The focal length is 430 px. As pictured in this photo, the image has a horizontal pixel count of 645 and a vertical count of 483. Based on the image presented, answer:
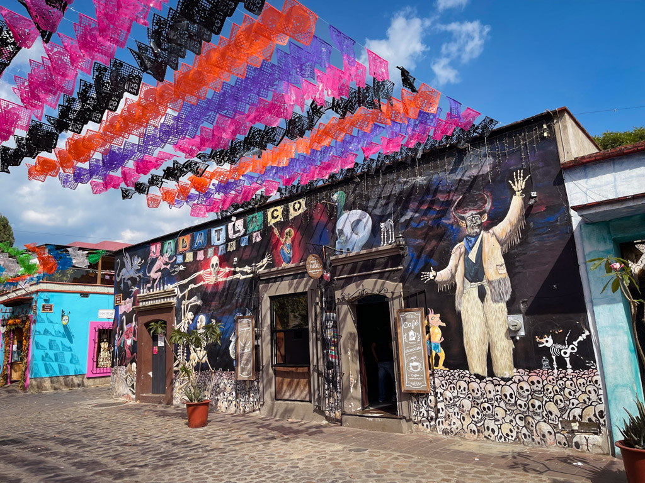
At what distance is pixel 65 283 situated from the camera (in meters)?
20.5

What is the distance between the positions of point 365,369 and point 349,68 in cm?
621

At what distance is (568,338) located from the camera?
6496 millimetres

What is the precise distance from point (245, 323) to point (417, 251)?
16.7 ft

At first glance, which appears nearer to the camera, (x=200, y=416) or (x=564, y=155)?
(x=564, y=155)

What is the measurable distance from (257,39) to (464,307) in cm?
543

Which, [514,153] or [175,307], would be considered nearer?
[514,153]

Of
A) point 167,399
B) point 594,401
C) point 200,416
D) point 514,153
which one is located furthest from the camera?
point 167,399

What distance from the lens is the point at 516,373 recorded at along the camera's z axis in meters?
6.91

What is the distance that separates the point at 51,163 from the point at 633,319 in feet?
28.7

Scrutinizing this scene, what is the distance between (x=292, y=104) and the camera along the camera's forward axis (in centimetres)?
663

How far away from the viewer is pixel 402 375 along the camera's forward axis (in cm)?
817

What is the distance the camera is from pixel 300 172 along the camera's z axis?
28.8 feet

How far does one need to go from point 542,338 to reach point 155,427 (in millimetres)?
8244

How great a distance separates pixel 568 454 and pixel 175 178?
8.09 metres

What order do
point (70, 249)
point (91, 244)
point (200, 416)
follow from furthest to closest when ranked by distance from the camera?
point (91, 244) > point (70, 249) > point (200, 416)

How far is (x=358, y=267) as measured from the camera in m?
9.33

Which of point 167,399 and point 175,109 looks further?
point 167,399

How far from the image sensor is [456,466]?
19.5 feet

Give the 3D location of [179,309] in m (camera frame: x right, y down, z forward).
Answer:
(-4.42, 2.12, 13.46)

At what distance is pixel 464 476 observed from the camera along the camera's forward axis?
5.52 metres

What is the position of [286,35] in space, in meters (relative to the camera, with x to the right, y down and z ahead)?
(-0.44, -2.51, 5.29)

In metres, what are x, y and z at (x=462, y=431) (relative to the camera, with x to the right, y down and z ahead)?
(2.38, 3.24, 7.39)
